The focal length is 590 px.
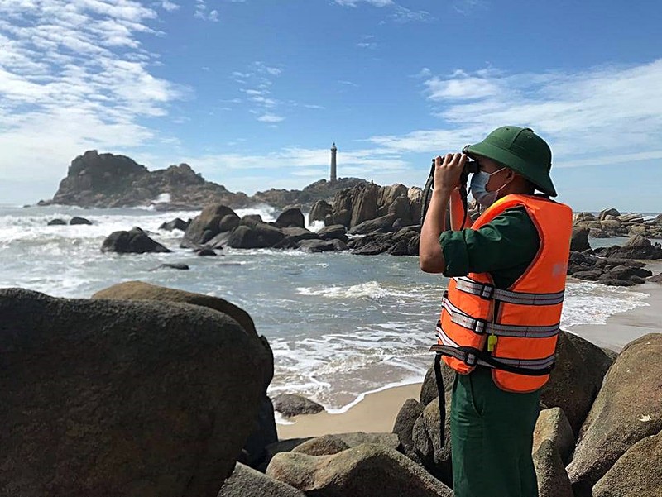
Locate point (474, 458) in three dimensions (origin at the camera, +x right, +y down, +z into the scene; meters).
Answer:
(0.57, 0.84, 2.35)

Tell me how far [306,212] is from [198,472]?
221ft

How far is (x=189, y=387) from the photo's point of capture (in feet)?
9.28

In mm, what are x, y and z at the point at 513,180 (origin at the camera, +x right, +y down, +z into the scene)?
(750, -279, 2418)

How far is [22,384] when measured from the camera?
2.58 metres

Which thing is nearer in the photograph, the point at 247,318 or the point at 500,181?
the point at 500,181

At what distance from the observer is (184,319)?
9.57ft

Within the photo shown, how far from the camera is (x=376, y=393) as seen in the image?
292 inches

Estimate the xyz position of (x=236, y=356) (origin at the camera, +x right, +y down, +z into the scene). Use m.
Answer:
(-0.48, 0.55, 2.97)

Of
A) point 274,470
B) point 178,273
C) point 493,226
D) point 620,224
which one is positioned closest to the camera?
point 493,226

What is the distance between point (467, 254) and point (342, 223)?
4023 centimetres

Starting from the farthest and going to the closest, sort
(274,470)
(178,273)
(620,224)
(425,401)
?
(620,224), (178,273), (425,401), (274,470)

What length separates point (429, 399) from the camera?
16.8ft

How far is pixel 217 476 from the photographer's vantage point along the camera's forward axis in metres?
2.98

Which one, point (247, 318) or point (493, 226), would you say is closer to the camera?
point (493, 226)

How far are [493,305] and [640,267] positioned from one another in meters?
24.3

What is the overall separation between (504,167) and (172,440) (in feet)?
6.41

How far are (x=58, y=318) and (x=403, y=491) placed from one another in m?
2.12

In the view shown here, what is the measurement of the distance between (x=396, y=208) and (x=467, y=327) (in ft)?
122

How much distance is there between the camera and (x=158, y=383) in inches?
109

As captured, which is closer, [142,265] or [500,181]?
[500,181]

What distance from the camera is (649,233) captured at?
164 ft

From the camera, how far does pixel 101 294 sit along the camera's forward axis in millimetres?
5574
